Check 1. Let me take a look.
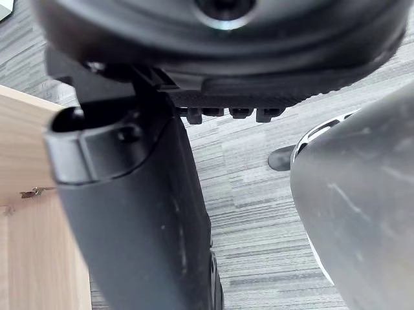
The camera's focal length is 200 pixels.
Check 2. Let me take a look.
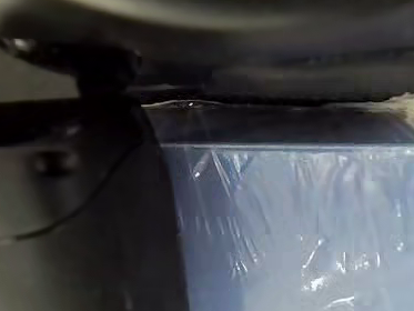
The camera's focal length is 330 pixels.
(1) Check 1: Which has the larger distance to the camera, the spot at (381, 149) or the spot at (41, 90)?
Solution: The spot at (41, 90).
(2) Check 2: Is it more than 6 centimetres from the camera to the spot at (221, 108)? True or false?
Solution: True.
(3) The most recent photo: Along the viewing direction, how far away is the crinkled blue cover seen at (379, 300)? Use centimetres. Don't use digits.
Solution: Eight centimetres.
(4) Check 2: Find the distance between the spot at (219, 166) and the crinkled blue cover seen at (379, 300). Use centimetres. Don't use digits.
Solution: Six centimetres.
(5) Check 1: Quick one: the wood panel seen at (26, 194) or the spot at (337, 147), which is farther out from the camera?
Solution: The wood panel seen at (26, 194).
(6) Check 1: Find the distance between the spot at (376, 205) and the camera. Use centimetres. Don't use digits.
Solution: Eleven centimetres.
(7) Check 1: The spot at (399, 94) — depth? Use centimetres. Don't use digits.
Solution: Eleven centimetres.
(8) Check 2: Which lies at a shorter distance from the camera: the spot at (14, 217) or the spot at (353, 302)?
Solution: The spot at (14, 217).
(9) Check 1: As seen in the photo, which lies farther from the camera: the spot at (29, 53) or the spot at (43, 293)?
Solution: The spot at (29, 53).
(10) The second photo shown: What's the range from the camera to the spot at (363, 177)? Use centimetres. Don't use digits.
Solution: Eight centimetres.
